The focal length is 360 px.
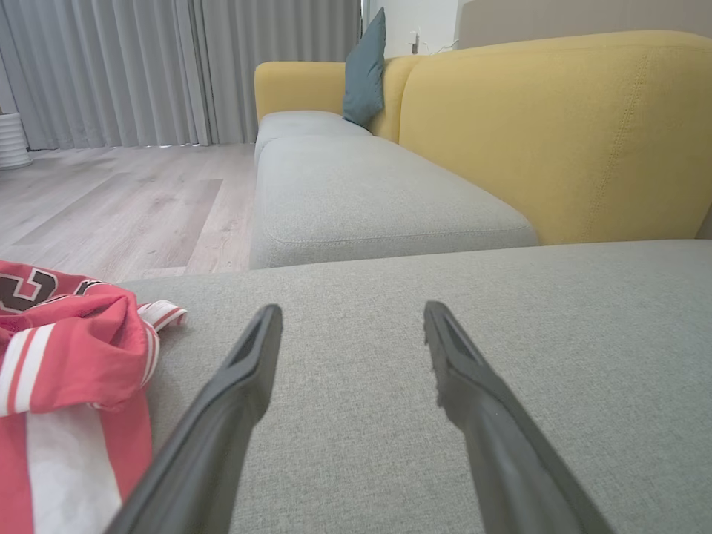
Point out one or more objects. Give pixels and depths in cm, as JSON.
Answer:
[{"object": "garment", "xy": [9, 386], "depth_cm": 16.2}, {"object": "teal pillow", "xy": [365, 67], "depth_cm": 180.0}]

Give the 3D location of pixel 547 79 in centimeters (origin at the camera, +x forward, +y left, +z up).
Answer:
(75.1, -39.2, 38.4)

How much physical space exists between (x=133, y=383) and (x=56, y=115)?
13.333ft

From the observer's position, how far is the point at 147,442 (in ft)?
0.67

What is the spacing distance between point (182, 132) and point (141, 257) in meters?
2.56

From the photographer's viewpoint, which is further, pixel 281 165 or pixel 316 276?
pixel 281 165

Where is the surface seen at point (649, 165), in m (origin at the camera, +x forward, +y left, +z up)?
(0.625, -0.507, 0.176)

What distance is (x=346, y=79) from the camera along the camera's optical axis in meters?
2.01

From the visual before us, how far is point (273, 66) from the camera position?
2594 millimetres

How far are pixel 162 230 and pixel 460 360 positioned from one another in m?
1.69

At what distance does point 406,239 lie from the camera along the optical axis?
2.146ft

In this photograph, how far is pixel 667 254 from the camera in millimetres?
502

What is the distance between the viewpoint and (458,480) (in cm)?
20.5

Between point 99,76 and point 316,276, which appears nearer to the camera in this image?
point 316,276

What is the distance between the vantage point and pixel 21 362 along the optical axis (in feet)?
0.56

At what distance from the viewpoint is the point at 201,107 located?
3.30 meters

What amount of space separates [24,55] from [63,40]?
34.2 centimetres
